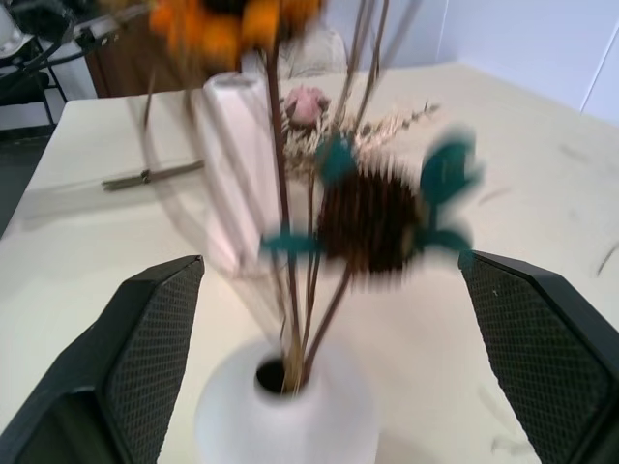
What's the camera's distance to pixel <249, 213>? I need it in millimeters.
Estimated at 286 mm.
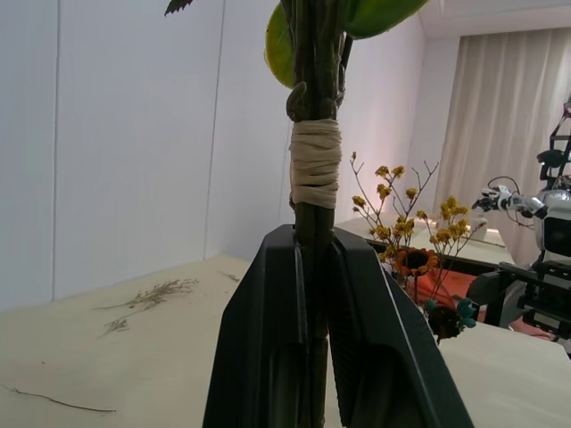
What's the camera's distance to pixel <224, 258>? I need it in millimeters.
Estimated at 1006 mm.
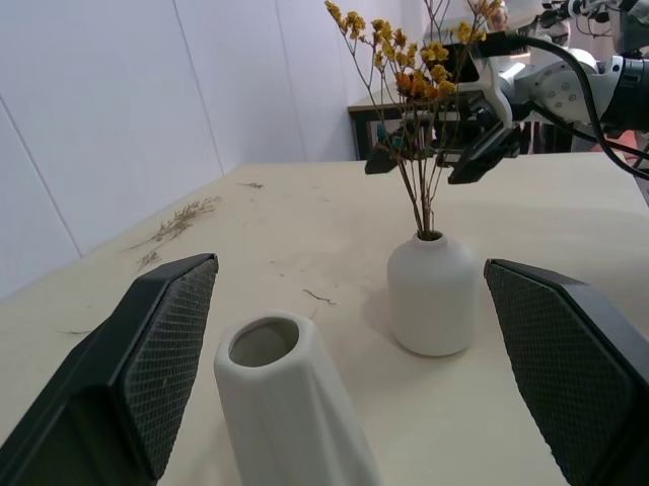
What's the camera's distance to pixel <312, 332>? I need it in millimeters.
Estimated at 167 mm.
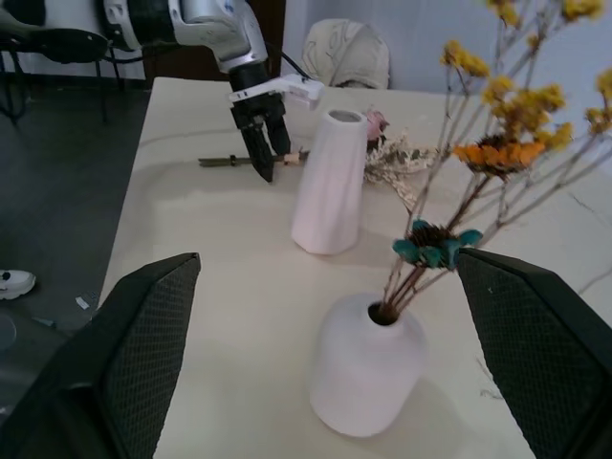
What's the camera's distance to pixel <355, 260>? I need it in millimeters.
Estimated at 418 mm.
